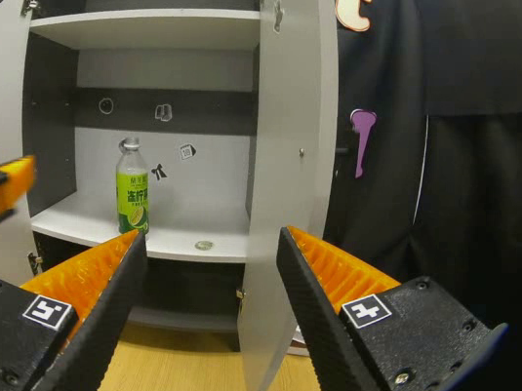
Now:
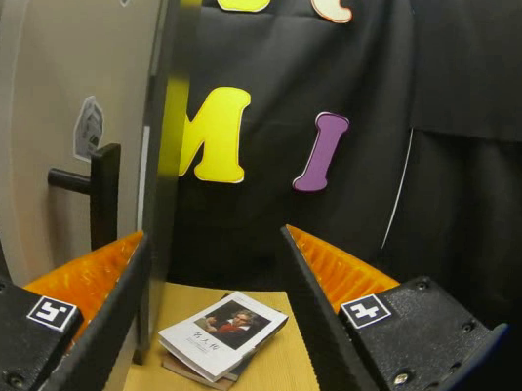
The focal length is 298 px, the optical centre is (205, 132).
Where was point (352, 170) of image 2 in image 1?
[382, 157]
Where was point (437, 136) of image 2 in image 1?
[448, 118]
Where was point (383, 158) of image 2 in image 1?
[407, 144]
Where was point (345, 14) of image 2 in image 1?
[364, 22]
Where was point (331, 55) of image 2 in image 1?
[356, 60]
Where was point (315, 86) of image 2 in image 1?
[347, 88]
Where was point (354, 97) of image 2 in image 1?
[378, 94]
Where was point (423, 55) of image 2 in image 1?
[430, 52]
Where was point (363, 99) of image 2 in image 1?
[385, 95]
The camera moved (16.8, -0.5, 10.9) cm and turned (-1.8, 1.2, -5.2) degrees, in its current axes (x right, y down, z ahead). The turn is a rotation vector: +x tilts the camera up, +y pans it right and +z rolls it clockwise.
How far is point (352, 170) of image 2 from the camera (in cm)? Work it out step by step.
Same point in image 1: (382, 157)
Lens distortion: too large to triangulate
Estimated depth ≈ 93.4 cm
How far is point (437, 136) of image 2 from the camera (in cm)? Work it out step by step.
Same point in image 1: (448, 118)
Lens distortion: too large to triangulate
Estimated depth ≈ 76.1 cm
